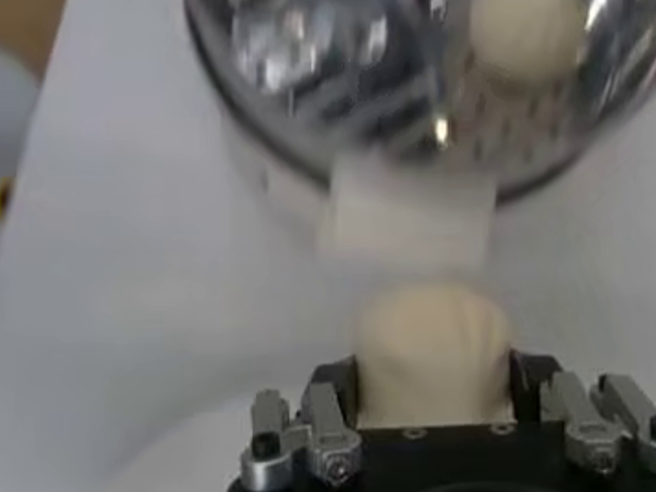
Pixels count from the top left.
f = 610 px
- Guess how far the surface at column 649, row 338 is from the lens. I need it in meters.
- The surface at column 649, row 338 appears at a camera distance of 0.516 m.
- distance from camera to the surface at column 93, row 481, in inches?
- The camera is separated from the surface at column 93, row 481 by 17.8 in.
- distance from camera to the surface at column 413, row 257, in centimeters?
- The camera is separated from the surface at column 413, row 257 by 31.3 cm.
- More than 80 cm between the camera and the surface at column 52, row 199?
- Nope.
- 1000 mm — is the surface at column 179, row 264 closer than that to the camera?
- Yep.
